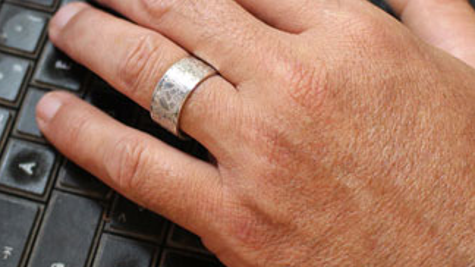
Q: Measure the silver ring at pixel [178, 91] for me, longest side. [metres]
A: 0.022 metres
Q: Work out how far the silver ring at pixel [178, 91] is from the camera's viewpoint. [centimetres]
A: 30.6 centimetres
